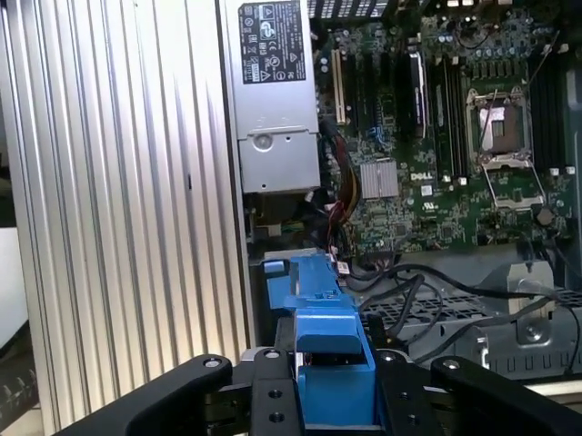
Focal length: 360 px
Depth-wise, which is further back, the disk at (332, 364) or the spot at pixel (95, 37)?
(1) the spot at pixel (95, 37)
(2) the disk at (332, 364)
1
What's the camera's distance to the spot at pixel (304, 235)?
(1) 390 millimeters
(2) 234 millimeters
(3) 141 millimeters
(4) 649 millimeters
1
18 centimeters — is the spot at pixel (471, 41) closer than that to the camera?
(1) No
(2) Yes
1
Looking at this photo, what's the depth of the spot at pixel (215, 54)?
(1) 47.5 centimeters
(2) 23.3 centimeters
1
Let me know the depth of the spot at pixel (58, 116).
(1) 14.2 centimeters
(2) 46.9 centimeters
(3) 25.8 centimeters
2
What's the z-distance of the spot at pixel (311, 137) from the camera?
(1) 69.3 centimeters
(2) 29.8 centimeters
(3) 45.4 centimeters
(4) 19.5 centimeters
2
